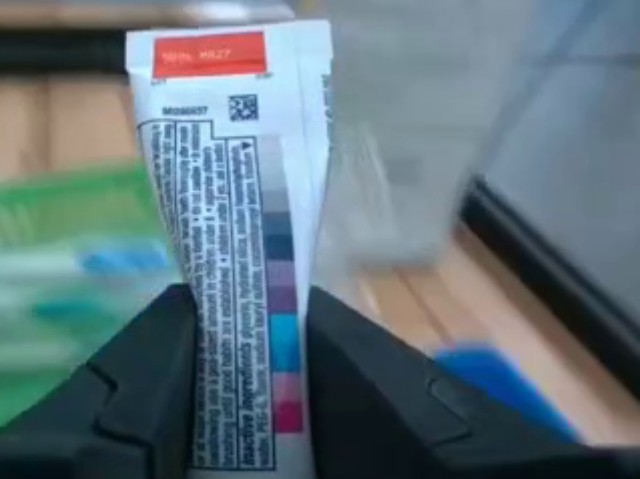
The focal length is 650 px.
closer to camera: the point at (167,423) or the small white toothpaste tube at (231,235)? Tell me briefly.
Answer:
Looks like the point at (167,423).
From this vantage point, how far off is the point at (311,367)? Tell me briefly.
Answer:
Maybe 92 millimeters.
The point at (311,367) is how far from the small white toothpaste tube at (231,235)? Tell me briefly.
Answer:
My estimate is 21 millimeters.
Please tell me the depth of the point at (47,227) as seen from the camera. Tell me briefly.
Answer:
Depth: 263 millimeters.
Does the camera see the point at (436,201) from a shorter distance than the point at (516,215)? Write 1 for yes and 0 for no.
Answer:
1
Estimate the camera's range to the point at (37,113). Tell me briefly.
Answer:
Around 411 millimeters.
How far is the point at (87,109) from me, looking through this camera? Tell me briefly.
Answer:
Roughly 430 millimeters from the viewpoint.
